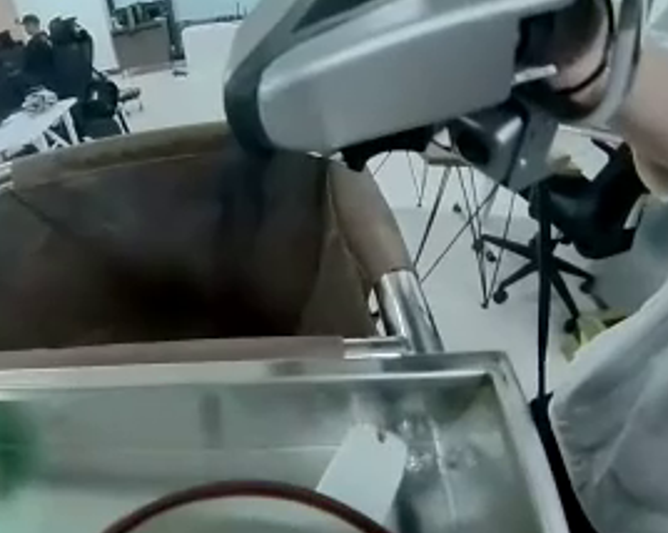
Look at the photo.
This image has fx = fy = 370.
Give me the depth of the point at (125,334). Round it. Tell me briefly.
Estimated at 41 cm.

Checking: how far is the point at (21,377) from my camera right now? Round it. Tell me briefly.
13 cm, roughly.

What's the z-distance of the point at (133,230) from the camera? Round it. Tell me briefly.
I'd say 38 cm.

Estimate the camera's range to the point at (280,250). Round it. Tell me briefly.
The depth is 40 cm.

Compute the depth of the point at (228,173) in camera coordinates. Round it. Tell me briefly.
The point at (228,173) sits about 37 cm away.

